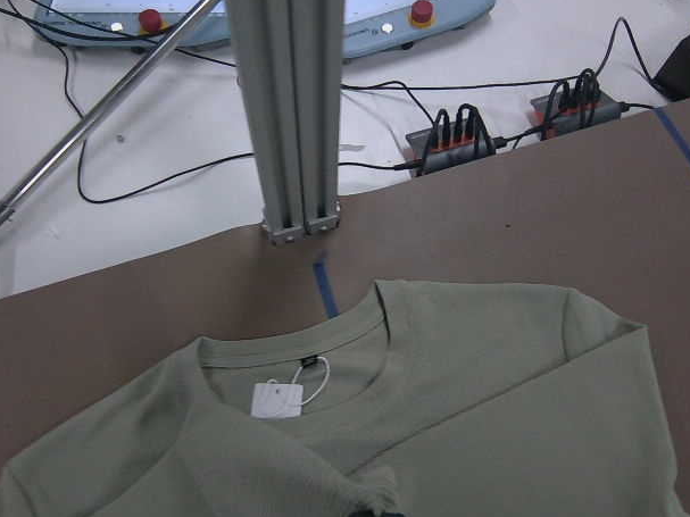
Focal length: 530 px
In terms of distance to the camera, between point x=308, y=77 and point x=582, y=442 the larger belongs to point x=582, y=442.
The range from the camera to point x=601, y=289 is 19.0 inches.
The camera sees point x=678, y=306 at a depth of 18.7 inches.
Of point x=466, y=503 and point x=617, y=273, the one nearer the lens is point x=466, y=503.
